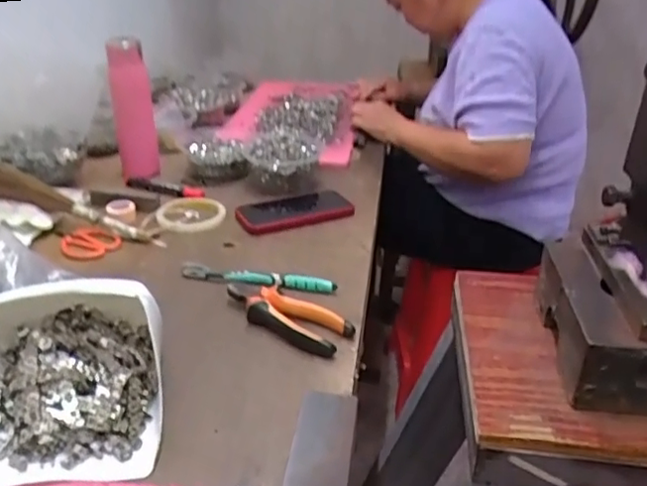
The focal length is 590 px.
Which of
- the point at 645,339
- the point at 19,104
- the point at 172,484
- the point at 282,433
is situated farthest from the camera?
the point at 19,104

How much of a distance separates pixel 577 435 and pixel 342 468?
0.24m

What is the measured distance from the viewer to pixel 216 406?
518 millimetres

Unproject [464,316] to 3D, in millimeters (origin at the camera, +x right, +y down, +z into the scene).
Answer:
(170, 89, 716)

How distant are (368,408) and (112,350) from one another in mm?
1018

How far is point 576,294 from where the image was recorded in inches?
24.41

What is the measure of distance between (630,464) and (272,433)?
330 millimetres

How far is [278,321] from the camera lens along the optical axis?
24.20 inches

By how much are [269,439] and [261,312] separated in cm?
16.4

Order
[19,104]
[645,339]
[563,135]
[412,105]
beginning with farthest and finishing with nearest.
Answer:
[412,105], [563,135], [19,104], [645,339]

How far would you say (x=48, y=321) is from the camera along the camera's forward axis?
0.53 metres

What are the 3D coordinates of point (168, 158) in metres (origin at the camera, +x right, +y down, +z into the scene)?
(-0.260, -0.142, 0.996)

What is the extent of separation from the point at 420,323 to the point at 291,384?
0.95 m

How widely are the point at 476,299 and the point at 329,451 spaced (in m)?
0.35

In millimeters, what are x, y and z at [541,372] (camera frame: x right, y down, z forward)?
(232, 137, 630)

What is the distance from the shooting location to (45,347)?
0.50 metres

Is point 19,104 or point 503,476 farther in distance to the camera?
point 19,104

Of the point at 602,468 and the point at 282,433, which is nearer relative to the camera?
the point at 282,433

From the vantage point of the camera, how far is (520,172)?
1.11 metres

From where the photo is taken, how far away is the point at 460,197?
1.18 metres

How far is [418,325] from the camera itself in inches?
57.73

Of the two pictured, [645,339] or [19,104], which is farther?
[19,104]

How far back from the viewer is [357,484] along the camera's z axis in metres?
1.20
